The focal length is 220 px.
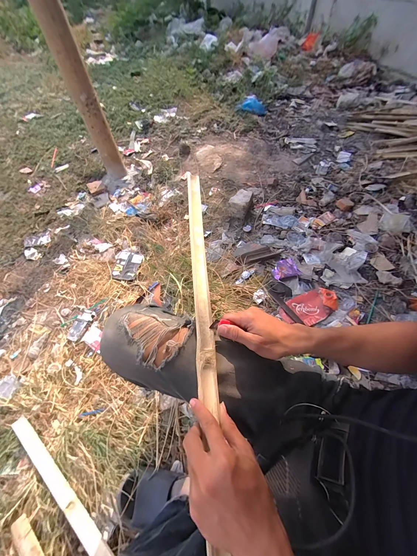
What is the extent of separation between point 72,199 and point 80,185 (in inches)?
4.28

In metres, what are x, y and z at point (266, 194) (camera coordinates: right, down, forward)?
(0.339, -0.485, 1.292)

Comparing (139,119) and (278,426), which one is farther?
(139,119)

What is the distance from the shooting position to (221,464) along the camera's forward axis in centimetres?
23.6

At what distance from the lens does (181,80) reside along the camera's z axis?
1904 millimetres

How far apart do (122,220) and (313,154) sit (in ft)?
4.019

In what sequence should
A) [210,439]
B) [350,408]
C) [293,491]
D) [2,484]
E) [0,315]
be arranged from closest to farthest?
1. [210,439]
2. [293,491]
3. [350,408]
4. [2,484]
5. [0,315]

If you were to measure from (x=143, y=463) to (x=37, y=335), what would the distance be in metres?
0.616

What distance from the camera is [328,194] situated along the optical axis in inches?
48.89

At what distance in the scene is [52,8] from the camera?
0.793 meters

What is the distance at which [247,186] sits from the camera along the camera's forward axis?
132.2 cm

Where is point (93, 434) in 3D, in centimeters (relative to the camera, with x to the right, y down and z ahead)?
(-34.0, 46.5, 66.1)

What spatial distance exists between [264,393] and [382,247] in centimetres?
104.5

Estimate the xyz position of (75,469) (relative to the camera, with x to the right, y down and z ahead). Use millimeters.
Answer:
(-367, 530, 616)

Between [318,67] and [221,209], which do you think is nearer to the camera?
[221,209]

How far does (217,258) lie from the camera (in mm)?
1045

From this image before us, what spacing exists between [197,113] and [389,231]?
1495 mm

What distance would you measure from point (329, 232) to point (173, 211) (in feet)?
2.678

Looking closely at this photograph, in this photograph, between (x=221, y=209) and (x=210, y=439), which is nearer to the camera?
(x=210, y=439)

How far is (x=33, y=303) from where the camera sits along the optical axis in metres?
0.945

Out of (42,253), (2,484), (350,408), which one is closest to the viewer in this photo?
(350,408)

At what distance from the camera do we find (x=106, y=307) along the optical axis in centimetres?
88.0

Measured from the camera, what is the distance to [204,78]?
6.323 feet
